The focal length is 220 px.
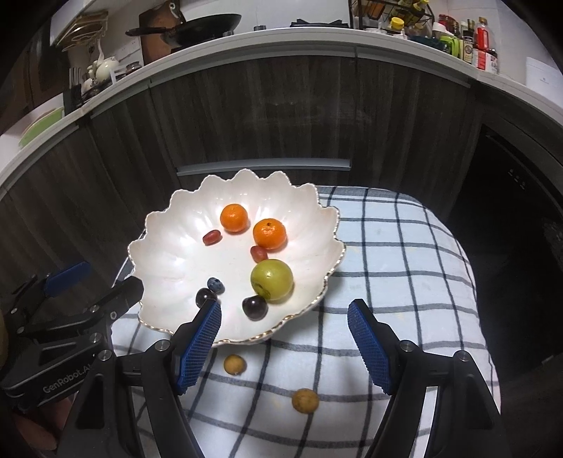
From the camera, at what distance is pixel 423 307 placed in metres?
0.228

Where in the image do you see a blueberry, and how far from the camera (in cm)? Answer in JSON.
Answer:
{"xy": [215, 284], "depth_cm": 25.7}

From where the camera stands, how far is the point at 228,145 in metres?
0.599

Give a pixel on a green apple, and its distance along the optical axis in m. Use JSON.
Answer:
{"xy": [271, 278], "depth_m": 0.230}

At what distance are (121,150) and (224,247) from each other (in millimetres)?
707

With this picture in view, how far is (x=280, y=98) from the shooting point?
0.477 metres

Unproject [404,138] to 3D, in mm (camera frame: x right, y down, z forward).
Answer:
(346, -300, 502)

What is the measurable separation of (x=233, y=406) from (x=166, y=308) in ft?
0.464

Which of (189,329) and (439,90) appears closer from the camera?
(189,329)

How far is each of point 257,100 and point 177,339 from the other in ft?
1.927

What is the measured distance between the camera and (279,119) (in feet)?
1.728

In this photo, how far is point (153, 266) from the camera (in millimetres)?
269

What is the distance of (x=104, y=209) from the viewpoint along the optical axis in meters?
0.694

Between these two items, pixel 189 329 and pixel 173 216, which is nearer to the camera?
pixel 189 329

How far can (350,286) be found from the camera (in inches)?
10.55

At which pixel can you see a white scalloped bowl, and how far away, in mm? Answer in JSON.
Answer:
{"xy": [169, 246], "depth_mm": 305}

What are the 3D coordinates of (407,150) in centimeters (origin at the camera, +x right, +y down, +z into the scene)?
(36.8, -27.4, 52.6)

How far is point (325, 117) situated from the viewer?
0.505 m

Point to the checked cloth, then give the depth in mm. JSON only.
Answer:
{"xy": [405, 264], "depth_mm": 277}

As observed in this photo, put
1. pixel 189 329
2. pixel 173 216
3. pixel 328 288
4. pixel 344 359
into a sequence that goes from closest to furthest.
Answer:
pixel 189 329, pixel 344 359, pixel 328 288, pixel 173 216

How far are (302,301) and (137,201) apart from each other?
923mm
